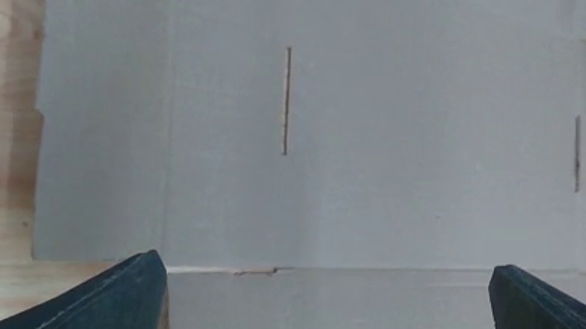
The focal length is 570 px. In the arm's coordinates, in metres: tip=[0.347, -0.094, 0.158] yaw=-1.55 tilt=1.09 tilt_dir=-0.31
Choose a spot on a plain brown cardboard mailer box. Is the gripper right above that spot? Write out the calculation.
Plain brown cardboard mailer box: pixel (371, 111)
Spot straight below the gripper: (168, 266)
Gap right in the image ≈ 0.117 m
Gap up in the image ≈ 0.094 m
Image right, in the arm's axes = (cos(yaw), sin(yaw)) = (cos(-1.55), sin(-1.55)) = (0.021, -1.000)
Image up, in the arm's axes = (-sin(yaw), cos(yaw)) = (1.000, 0.021)
Move = gap right × image right + gap up × image up = 0.117 × (0.021, -1.000) + 0.094 × (1.000, 0.021) = (0.096, -0.115) m
Goal = tip + move = (0.347, -0.094) + (0.096, -0.115) = (0.443, -0.209) m
Length of the move = √(0.096² + (-0.115)²) = 0.150 m
Lined up (within 0.02 m)? 0.150 ≥ 0.02, so no
